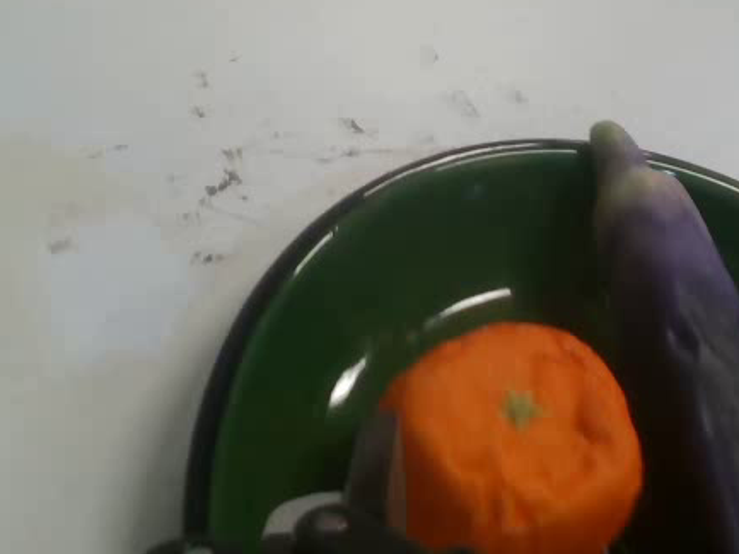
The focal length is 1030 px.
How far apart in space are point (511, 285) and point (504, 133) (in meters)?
0.066

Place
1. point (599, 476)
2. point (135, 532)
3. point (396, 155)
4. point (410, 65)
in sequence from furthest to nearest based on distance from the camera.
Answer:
point (410, 65) > point (396, 155) > point (135, 532) > point (599, 476)

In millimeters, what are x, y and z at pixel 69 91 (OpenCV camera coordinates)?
(-87, -54, 308)

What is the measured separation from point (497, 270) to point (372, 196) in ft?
0.161

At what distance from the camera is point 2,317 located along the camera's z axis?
262 mm

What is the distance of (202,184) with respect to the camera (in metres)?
0.299

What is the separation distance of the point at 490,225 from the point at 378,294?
0.043m

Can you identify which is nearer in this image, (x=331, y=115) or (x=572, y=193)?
(x=572, y=193)

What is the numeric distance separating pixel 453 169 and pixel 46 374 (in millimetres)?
117

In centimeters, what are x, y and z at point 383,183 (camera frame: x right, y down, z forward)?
(0.4, -2.5, 27.5)

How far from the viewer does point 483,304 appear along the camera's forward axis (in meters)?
0.294

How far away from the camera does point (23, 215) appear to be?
0.918 ft

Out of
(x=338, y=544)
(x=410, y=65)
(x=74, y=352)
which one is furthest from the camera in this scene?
(x=410, y=65)

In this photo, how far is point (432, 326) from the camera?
28.4cm

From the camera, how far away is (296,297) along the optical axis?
0.824 ft

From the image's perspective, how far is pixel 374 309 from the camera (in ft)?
0.901

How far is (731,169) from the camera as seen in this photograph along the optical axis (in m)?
0.357

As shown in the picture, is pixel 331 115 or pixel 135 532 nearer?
pixel 135 532

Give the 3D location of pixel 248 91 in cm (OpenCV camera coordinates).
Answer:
(-3.8, -5.8, 32.4)

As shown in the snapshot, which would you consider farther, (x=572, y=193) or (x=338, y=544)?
(x=572, y=193)

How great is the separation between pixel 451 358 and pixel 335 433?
45mm

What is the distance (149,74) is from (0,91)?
42 millimetres

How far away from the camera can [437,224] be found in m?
0.285
